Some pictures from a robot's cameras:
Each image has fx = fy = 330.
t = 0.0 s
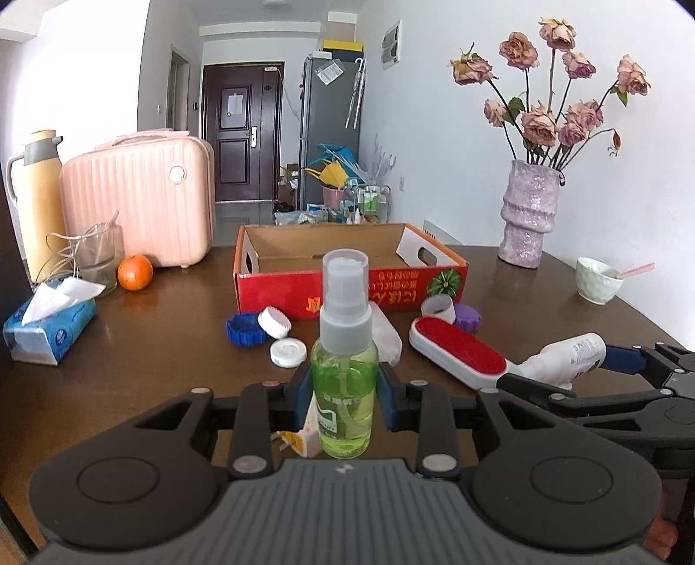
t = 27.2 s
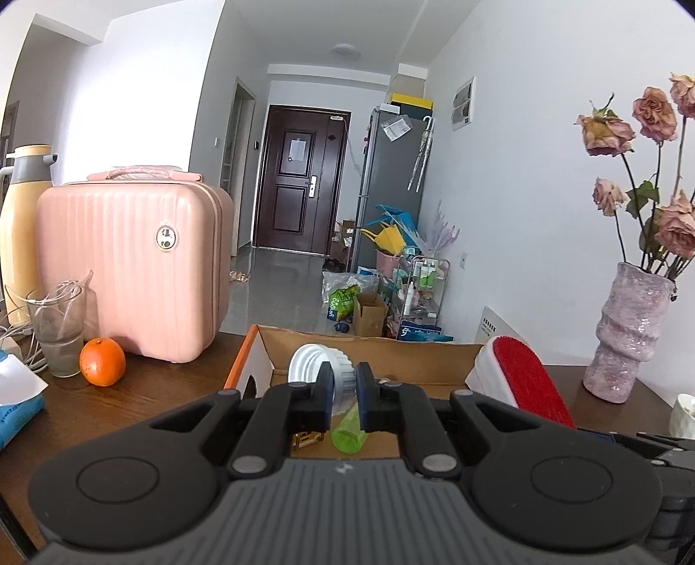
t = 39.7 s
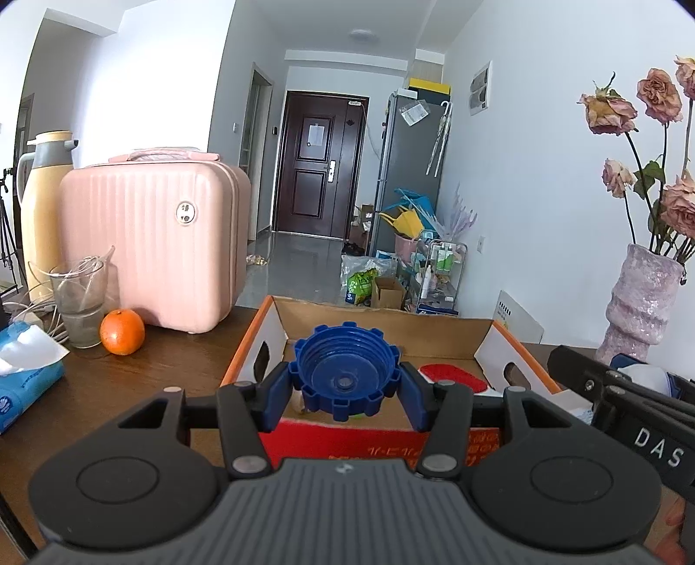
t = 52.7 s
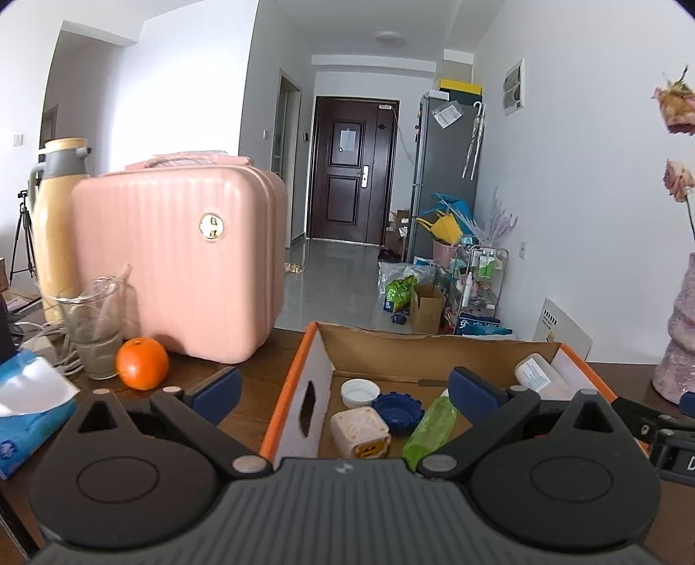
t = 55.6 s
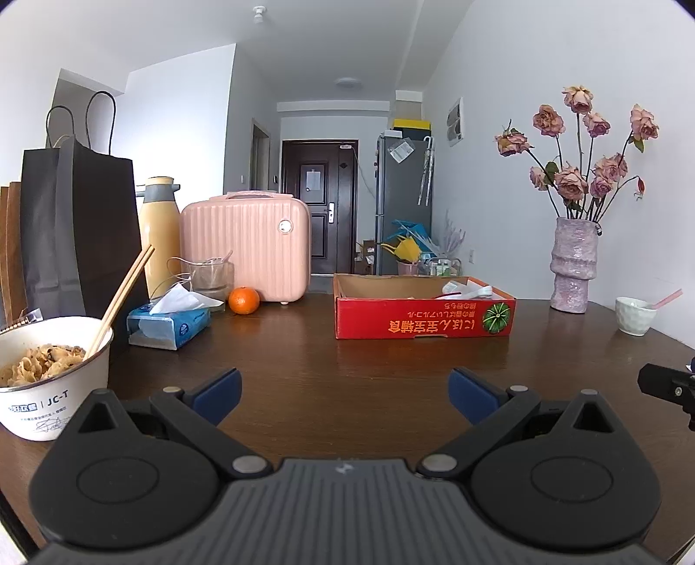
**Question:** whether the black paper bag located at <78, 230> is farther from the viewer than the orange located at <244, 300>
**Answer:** No

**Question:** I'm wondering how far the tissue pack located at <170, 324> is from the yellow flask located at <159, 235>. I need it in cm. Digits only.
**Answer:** 35.6

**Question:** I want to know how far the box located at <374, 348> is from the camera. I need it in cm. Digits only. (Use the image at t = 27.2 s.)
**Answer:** 42.5

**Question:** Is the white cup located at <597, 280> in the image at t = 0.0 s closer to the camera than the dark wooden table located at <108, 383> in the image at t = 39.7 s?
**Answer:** No

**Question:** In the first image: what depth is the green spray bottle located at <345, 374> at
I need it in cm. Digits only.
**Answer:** 12.6

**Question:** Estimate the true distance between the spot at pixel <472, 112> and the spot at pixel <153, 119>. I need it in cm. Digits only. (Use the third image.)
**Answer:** 260.2

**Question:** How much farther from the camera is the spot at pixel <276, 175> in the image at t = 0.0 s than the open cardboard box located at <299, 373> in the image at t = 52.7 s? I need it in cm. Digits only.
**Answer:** 425.0

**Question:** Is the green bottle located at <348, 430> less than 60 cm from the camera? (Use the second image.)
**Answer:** Yes

